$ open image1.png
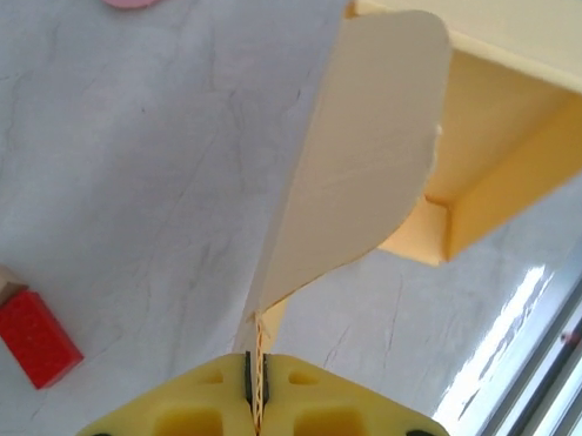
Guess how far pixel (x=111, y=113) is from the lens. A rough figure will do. ~15 inches.
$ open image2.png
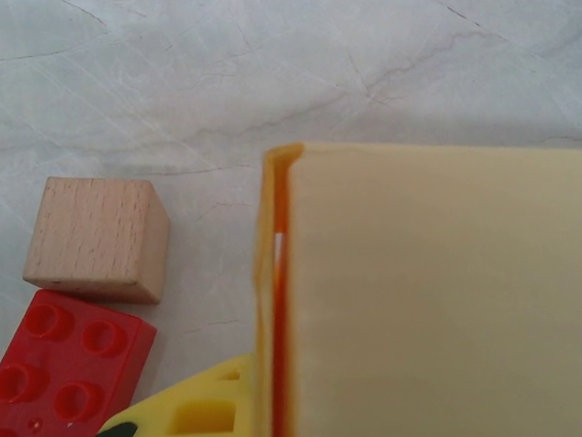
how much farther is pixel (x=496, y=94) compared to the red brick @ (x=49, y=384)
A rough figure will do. ~3 inches.
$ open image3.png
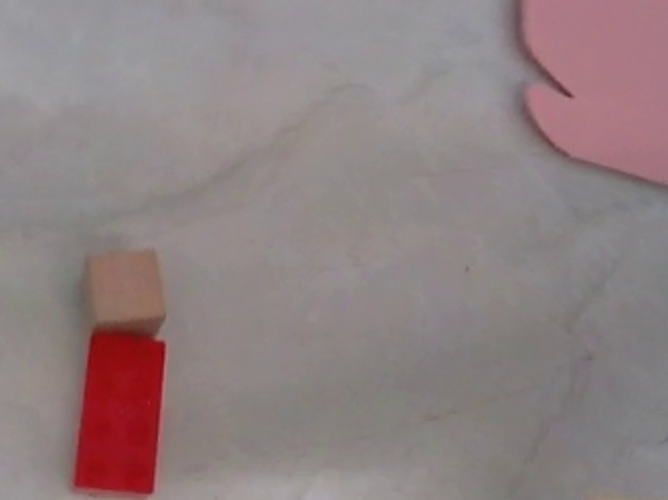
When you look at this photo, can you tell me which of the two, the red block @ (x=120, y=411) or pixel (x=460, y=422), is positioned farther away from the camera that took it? Pixel (x=460, y=422).
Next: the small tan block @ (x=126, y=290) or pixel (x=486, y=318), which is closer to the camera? The small tan block @ (x=126, y=290).
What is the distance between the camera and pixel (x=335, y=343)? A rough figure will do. ~15 inches.
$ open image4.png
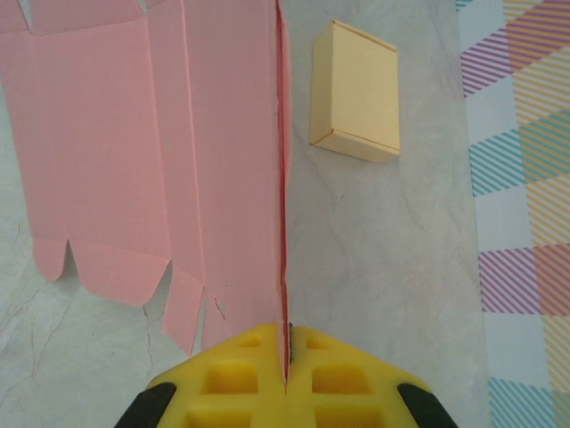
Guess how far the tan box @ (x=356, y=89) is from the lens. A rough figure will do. ~16 inches.
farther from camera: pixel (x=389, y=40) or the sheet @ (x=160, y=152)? Pixel (x=389, y=40).
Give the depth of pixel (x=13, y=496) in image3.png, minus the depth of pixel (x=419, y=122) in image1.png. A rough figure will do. 8 inches.
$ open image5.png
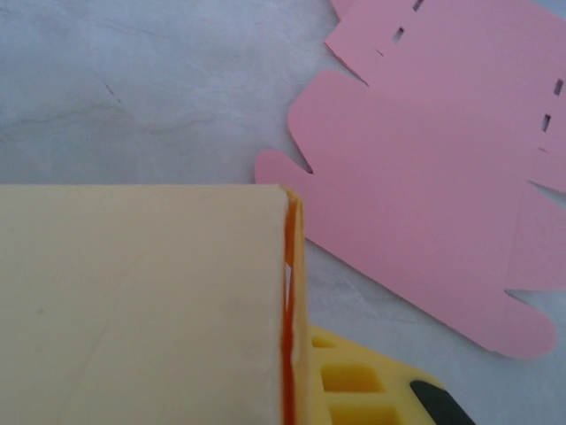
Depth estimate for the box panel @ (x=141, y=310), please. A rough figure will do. ~3 inches.
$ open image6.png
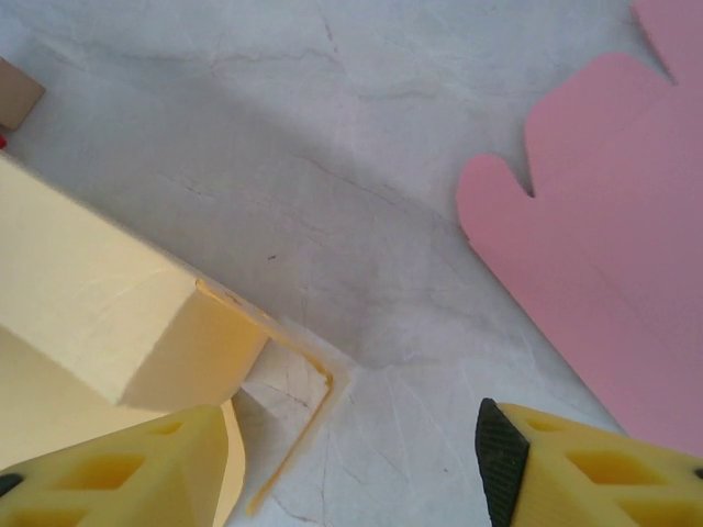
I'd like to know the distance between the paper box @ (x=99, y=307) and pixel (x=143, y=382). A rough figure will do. ~1 inch.
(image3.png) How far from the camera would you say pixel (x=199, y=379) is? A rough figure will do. ~13 inches.
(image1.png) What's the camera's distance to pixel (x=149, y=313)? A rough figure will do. ~13 inches.
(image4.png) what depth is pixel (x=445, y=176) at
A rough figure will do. ~21 inches.
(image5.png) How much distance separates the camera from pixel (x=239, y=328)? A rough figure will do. ~3 inches.
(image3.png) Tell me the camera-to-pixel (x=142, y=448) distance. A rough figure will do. ~12 inches.
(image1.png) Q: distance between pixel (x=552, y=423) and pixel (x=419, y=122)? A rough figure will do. ~12 inches.
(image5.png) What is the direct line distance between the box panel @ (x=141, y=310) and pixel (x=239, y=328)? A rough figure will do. ~1 inch.
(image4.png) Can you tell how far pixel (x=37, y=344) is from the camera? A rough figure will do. ~11 inches.
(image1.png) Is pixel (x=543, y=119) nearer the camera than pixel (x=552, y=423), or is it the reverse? Pixel (x=543, y=119).
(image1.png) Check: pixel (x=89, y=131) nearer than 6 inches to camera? Nope.
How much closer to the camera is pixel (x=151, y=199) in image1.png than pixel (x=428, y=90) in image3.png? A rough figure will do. 4 inches.
